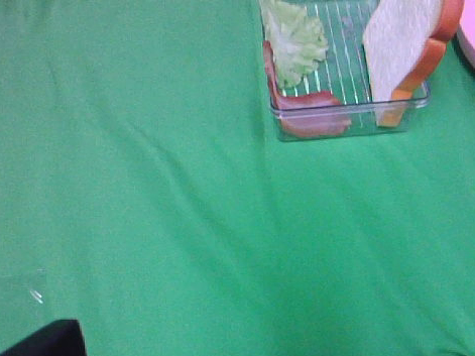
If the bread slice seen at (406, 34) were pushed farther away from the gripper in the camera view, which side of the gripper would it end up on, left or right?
Right

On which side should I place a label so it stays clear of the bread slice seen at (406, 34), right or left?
Left

